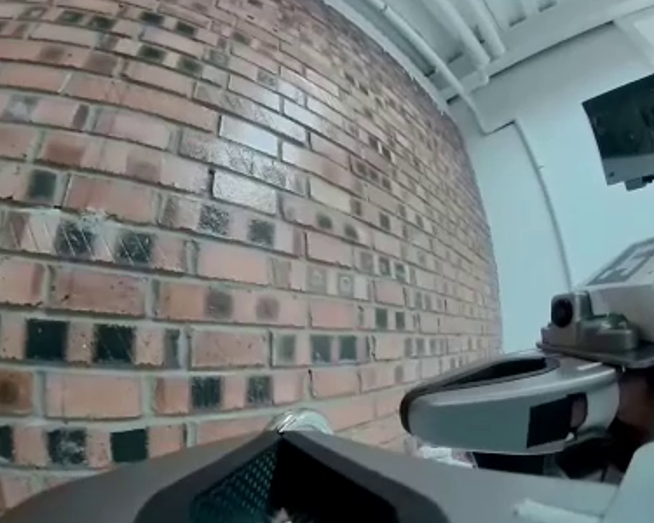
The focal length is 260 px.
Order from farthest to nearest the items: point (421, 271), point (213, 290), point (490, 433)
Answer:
point (421, 271) → point (213, 290) → point (490, 433)

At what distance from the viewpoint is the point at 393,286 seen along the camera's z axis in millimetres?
622

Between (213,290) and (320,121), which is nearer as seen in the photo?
(213,290)

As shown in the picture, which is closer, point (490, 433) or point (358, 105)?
point (490, 433)

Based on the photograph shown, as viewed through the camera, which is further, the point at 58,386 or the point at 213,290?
the point at 213,290

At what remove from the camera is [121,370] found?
0.725 ft

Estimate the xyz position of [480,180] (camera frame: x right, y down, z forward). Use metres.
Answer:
(0.920, -0.498, 1.531)

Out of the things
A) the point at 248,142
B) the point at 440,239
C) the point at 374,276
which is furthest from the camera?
the point at 440,239

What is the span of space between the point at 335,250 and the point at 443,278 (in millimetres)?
493

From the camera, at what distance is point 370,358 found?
1.679ft

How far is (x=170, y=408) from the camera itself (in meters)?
0.24

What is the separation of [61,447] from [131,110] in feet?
1.50

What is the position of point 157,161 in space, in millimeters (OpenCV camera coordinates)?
(-227, -149, 315)

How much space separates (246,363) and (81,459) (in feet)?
0.80

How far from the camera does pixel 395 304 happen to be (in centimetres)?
61.2

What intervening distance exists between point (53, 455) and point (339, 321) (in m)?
0.47

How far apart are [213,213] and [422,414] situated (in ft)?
1.15

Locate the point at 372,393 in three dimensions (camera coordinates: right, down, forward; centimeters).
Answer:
(9.9, 26.1, 49.4)

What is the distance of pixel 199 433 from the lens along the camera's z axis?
0.852ft

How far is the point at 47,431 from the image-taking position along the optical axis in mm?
143

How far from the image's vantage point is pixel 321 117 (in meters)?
0.61

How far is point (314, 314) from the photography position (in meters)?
0.44

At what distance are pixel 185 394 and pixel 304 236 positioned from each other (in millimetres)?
319
